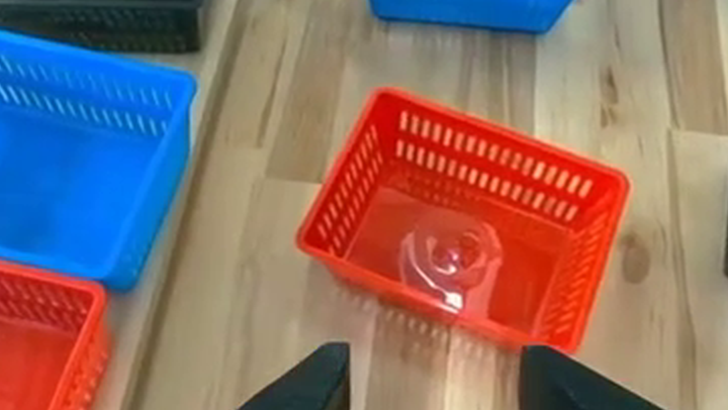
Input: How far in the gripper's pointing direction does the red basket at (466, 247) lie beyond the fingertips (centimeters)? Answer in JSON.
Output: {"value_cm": 28.4}
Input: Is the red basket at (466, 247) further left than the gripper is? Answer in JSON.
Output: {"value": false}
